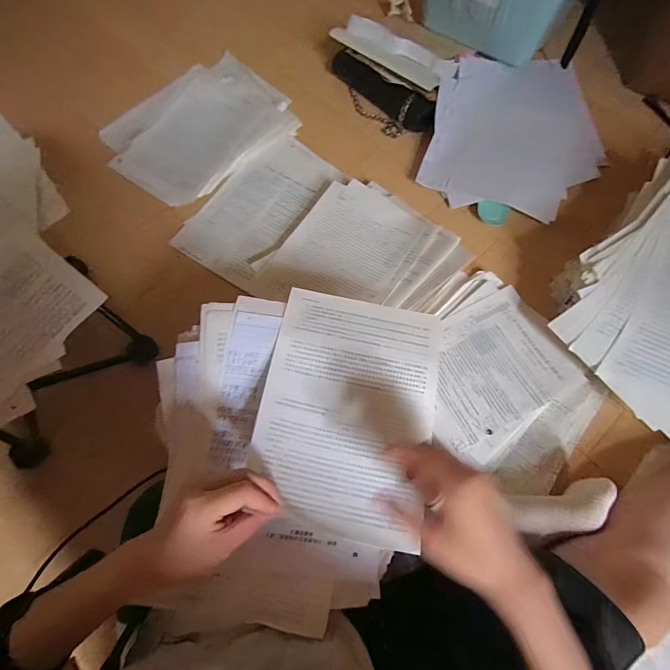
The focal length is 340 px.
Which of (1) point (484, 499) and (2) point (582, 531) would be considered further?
(2) point (582, 531)

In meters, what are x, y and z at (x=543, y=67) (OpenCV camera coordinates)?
(0.429, -0.552, 0.703)

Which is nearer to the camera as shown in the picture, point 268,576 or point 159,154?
point 268,576

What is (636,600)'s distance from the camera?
0.36 metres

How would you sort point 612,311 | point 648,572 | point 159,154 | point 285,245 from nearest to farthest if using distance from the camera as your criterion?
point 648,572
point 612,311
point 285,245
point 159,154

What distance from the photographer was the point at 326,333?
0.41 meters

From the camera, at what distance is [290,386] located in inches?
15.15

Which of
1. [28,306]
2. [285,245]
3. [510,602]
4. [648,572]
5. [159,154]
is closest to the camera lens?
[510,602]

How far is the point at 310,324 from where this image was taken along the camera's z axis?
1.361 ft

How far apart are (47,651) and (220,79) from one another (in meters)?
0.94

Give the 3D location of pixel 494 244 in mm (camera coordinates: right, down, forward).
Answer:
(290, -165, 621)

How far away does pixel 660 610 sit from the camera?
366mm

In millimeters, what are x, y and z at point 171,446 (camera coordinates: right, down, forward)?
(-181, 123, 379)

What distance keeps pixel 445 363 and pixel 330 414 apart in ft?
0.82

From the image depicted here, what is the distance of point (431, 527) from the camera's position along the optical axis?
0.26 metres

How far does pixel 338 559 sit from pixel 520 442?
32.1cm

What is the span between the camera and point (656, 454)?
48.7cm

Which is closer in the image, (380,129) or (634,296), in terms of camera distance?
(634,296)

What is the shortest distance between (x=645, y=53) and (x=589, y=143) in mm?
241

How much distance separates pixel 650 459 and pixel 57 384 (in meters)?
0.86

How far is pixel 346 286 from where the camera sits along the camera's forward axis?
0.58m

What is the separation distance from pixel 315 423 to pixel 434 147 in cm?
57.0

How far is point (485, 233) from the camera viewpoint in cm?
62.6
